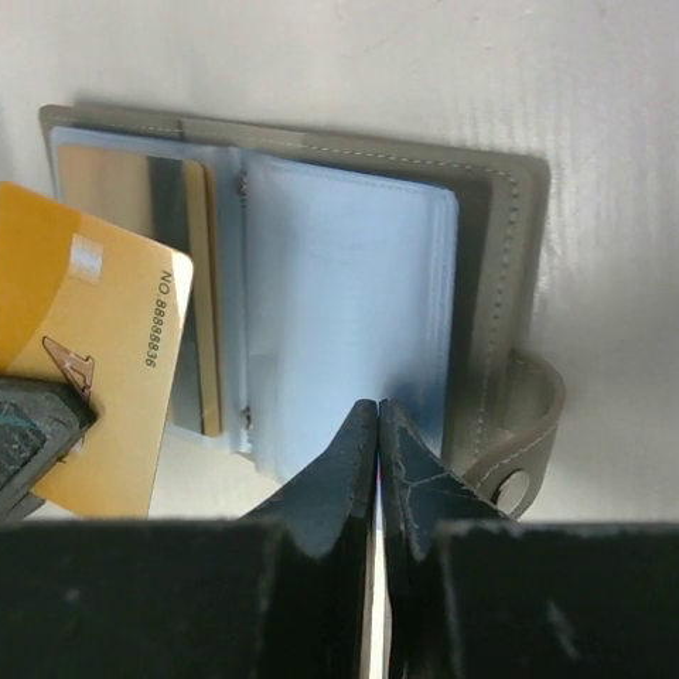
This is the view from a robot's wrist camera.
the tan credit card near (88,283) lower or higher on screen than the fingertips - Higher.
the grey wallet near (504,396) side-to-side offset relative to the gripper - 3 centimetres right.
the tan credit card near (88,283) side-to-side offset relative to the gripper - 7 centimetres left.
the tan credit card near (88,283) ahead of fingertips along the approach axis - 2 centimetres.
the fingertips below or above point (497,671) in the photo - Above.
